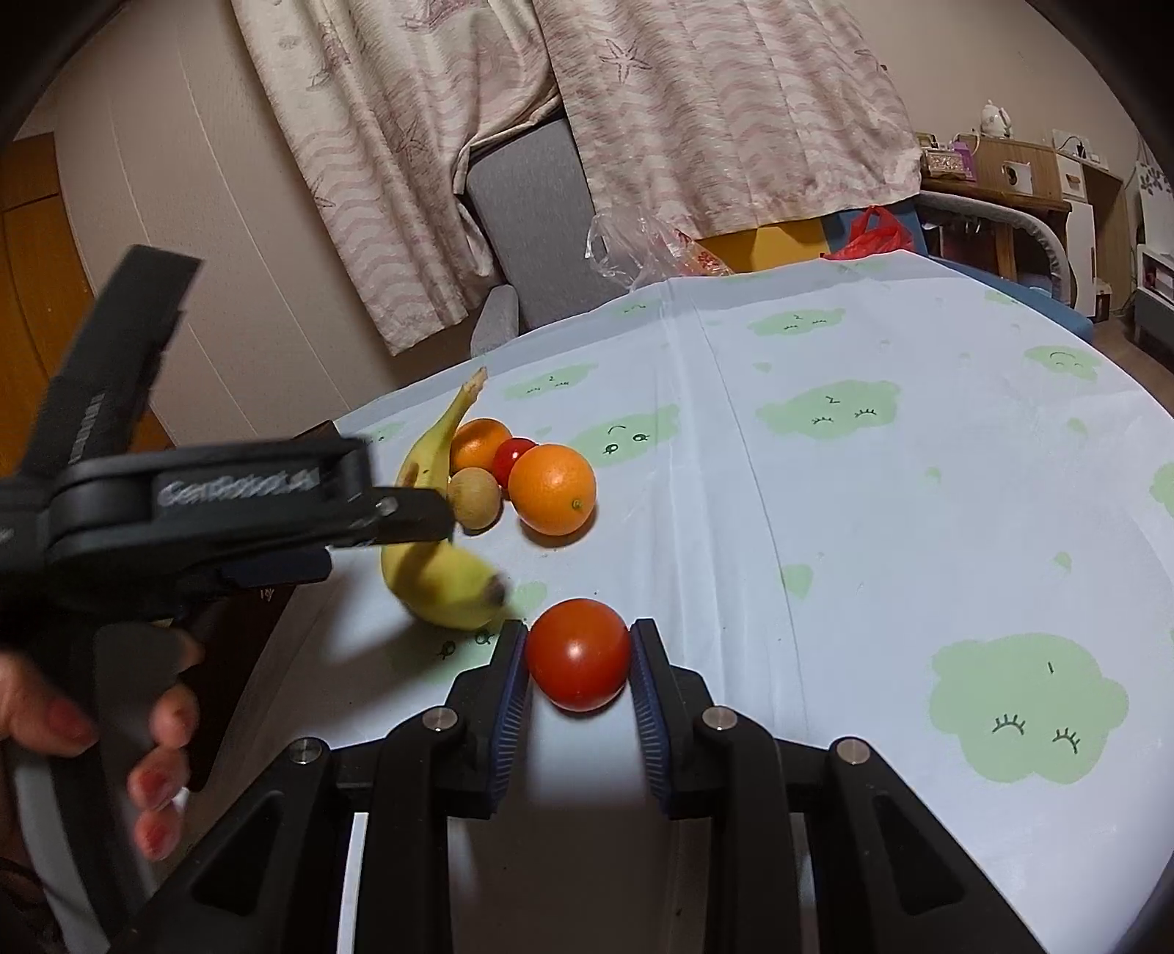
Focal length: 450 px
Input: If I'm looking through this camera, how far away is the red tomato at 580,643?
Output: 0.107 m from the camera.
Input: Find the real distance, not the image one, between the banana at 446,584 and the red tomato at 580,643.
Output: That's roughly 0.057 m.
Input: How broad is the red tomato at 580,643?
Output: About 0.029 m, judging by the image.
